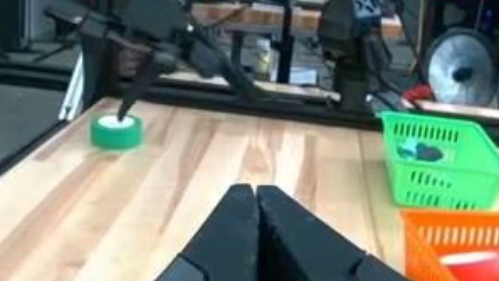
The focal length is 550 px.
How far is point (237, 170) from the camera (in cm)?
60.6
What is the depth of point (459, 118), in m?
0.792
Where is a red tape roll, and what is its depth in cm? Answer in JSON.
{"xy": [483, 268], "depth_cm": 38.6}
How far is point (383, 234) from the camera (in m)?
0.498
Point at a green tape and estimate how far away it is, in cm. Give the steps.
Location: (113, 135)
Edge pixels: (91, 132), (141, 132)
Size in pixels = 141 − 91 = 50 px
Actual size ≈ 5.8 cm
Depth = focal length × actual size ÷ size in pixels = 550 × 5.8 ÷ 50 = 63.8 cm
